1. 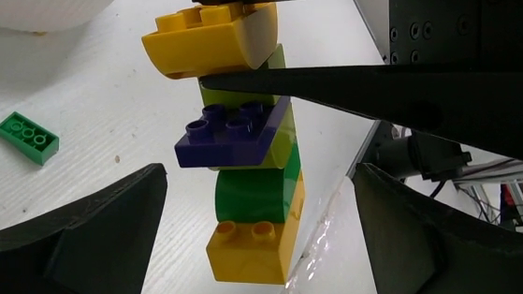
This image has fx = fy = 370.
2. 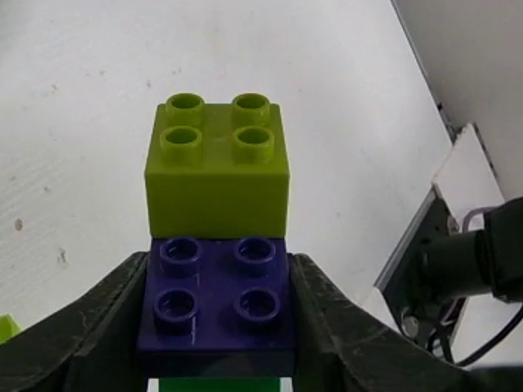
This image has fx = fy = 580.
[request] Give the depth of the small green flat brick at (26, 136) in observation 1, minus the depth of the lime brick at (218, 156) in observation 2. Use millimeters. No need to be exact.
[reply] 96 millimetres
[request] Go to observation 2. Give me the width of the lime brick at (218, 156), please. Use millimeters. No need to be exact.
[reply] 32 millimetres
